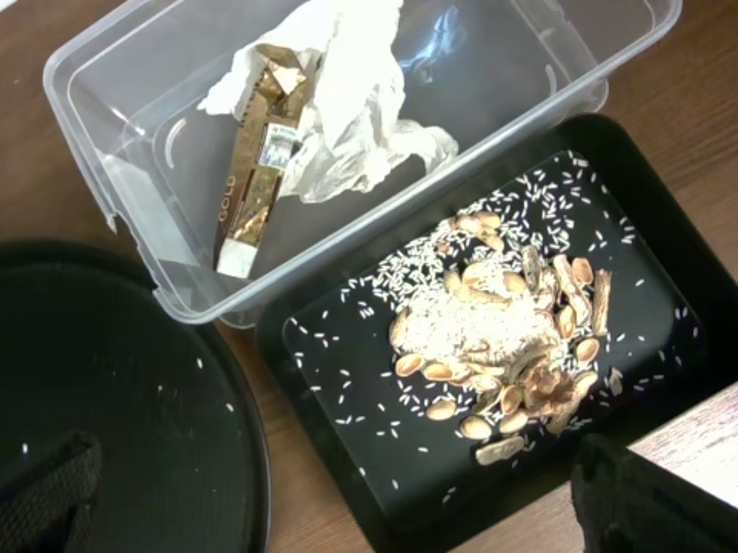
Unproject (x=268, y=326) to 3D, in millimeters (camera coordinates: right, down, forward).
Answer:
(-71, 35, 349)

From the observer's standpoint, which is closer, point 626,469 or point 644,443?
point 626,469

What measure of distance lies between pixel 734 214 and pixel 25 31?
56.4 cm

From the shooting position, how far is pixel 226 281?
0.339 meters

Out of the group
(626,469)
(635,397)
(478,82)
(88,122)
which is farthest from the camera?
(478,82)

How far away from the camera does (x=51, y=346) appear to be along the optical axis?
36.2cm

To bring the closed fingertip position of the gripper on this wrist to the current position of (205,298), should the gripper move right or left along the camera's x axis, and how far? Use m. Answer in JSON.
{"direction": "left", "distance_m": 0.091}

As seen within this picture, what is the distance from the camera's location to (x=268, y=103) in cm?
34.6

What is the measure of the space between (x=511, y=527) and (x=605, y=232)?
0.210m

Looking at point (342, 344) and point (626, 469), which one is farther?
point (342, 344)

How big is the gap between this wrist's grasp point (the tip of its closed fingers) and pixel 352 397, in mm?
259

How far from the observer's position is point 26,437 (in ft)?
1.166

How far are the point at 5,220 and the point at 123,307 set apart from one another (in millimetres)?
130

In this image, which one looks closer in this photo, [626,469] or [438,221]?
[626,469]

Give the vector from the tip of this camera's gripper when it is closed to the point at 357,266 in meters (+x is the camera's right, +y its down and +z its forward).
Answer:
(-0.002, -0.042, 0.261)

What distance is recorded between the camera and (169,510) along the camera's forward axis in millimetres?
346

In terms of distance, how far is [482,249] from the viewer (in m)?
0.356

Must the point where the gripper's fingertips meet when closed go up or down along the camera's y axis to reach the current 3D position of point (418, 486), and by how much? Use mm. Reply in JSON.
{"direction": "down", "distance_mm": 108}

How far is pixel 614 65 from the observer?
0.268 meters

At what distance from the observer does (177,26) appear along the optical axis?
1.015 feet

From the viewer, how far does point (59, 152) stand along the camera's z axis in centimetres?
38.4

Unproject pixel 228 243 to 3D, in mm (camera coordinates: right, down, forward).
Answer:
(-94, -22, 328)

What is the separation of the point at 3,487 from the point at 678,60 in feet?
1.467

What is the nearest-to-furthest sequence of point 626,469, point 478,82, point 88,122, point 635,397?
point 626,469
point 88,122
point 635,397
point 478,82

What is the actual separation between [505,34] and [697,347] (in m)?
0.256

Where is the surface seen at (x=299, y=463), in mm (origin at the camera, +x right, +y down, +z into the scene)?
(-50, 132, 349)

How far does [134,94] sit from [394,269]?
223 mm
